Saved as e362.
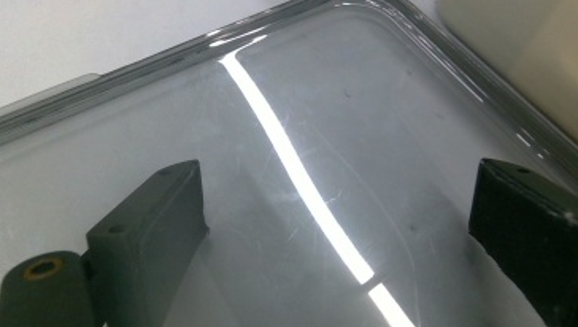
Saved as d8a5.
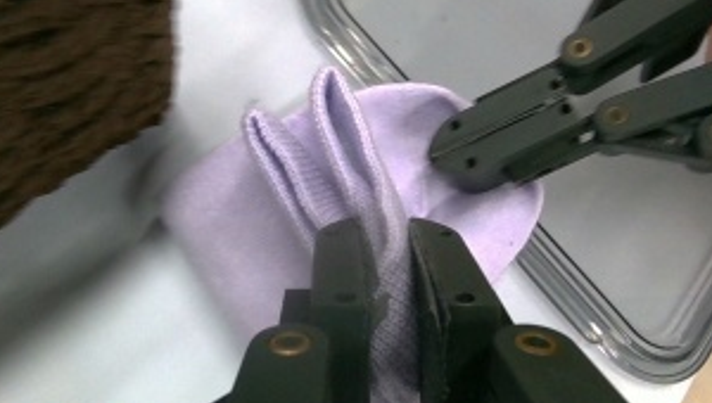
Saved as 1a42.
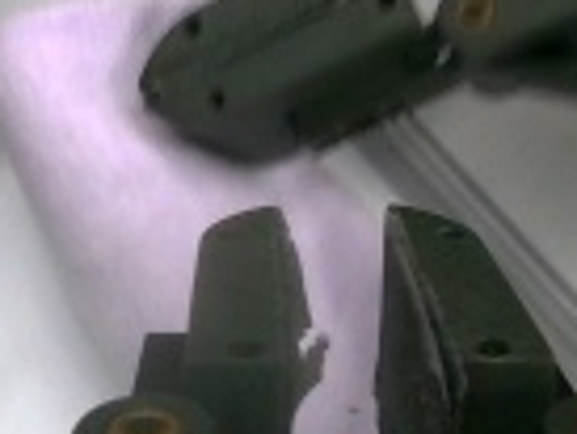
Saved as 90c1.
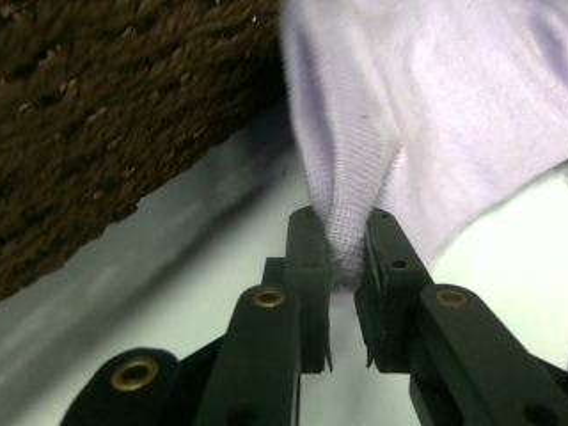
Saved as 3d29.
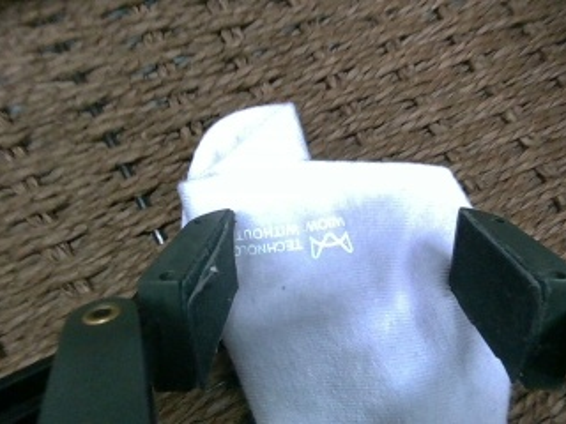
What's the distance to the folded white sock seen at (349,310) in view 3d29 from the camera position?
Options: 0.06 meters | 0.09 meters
0.09 meters
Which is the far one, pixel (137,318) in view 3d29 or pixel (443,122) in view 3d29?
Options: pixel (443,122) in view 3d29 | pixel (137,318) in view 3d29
pixel (443,122) in view 3d29
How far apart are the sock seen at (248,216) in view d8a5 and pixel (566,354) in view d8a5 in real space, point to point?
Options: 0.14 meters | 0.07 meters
0.07 meters
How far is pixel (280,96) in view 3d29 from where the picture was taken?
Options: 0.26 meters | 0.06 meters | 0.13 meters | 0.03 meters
0.13 meters
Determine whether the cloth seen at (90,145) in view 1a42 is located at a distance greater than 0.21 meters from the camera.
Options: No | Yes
No
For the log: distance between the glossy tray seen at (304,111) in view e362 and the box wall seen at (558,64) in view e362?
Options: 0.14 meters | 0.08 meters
0.08 meters
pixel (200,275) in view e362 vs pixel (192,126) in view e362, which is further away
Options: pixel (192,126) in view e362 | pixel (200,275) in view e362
pixel (192,126) in view e362
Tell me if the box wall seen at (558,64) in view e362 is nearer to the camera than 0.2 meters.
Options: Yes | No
Yes
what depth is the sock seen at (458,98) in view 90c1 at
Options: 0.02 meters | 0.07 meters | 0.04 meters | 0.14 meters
0.14 meters
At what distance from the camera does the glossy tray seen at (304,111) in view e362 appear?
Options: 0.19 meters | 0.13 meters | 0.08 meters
0.13 meters
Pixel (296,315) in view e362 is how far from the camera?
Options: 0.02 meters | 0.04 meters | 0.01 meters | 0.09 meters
0.09 meters
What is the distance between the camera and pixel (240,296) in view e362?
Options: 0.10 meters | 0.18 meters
0.10 meters
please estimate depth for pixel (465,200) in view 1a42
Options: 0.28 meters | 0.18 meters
0.18 meters
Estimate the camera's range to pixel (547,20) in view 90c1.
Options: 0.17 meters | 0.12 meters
0.17 meters
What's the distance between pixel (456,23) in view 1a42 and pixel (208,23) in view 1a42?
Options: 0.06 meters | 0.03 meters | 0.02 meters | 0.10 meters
0.03 meters
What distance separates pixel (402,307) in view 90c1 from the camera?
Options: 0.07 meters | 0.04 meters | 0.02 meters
0.07 meters
